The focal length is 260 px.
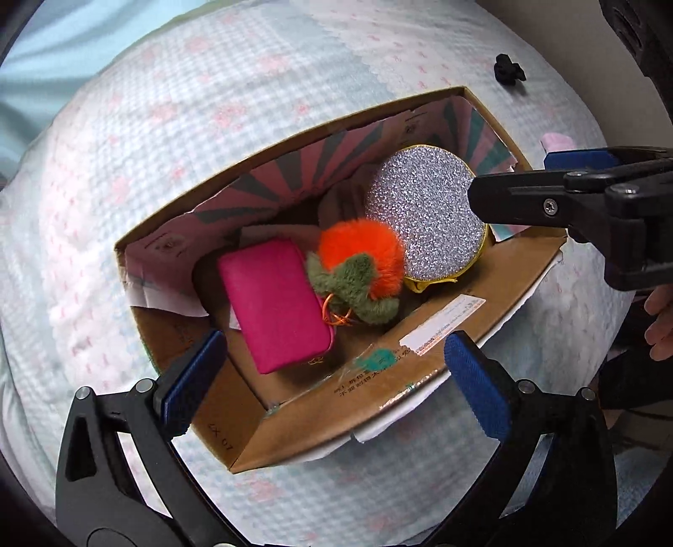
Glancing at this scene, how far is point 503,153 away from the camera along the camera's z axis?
179 millimetres

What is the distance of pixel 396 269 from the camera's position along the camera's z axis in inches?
7.40

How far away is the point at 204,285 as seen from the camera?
0.216m

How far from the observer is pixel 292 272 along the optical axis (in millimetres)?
191

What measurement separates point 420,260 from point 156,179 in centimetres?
29.3

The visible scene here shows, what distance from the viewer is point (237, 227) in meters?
0.206

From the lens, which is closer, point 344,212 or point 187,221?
point 187,221

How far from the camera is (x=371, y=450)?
0.207 m

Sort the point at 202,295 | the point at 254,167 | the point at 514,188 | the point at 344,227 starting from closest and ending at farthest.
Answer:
the point at 514,188, the point at 254,167, the point at 344,227, the point at 202,295

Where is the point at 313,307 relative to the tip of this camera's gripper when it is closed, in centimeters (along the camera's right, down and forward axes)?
(-1.7, 0.1, 5.8)

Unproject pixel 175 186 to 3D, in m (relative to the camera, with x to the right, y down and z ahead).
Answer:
(-0.179, -0.079, 0.238)

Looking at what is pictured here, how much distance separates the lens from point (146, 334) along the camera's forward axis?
4.89 inches

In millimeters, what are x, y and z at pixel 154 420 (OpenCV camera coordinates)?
(-54, 48, 51)

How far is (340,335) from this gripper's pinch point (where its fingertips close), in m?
0.100

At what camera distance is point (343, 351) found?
0.223m

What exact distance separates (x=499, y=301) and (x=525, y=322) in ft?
0.483

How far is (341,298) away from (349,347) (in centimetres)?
6.6

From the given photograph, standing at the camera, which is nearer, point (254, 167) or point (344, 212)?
point (254, 167)

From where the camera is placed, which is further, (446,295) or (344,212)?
(344,212)

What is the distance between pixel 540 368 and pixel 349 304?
0.272 m

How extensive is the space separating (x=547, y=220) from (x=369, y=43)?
15.10 inches

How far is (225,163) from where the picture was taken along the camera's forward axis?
0.246 meters

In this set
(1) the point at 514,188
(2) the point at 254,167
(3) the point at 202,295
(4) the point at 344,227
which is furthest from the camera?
(3) the point at 202,295

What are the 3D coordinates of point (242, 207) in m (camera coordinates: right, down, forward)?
(-0.072, -0.039, 0.185)

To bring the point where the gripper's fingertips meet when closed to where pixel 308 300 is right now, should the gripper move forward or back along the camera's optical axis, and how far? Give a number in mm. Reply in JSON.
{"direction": "forward", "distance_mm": 58}

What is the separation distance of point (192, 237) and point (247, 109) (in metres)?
0.180

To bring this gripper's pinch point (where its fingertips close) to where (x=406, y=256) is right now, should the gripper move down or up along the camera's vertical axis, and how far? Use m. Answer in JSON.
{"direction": "up", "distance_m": 0.036}
